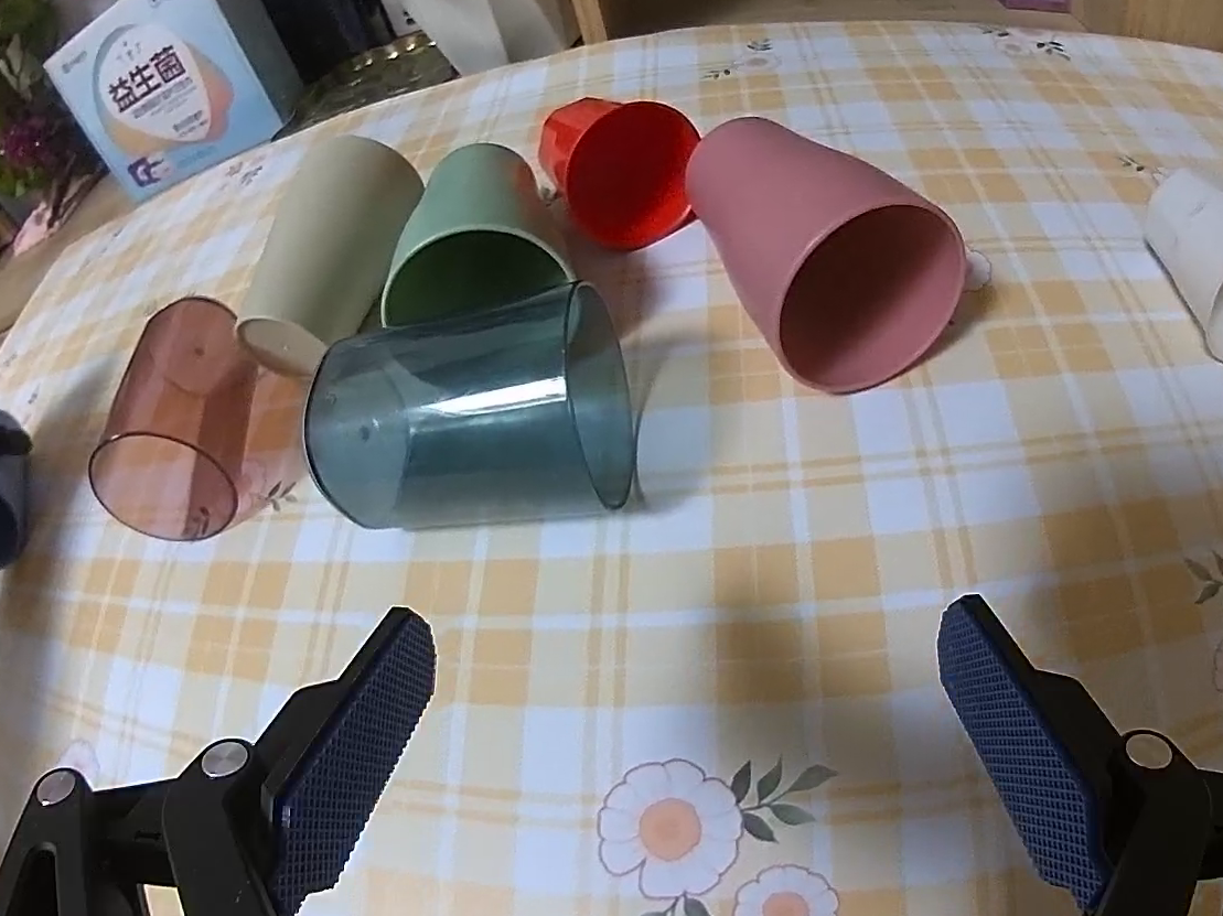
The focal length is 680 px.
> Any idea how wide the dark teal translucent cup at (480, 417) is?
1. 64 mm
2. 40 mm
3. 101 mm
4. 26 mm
1
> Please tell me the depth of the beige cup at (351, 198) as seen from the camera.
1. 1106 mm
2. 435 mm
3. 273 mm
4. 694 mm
3
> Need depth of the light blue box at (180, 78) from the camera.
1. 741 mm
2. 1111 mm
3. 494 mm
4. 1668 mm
3
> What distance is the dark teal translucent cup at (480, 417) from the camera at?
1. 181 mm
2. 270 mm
1
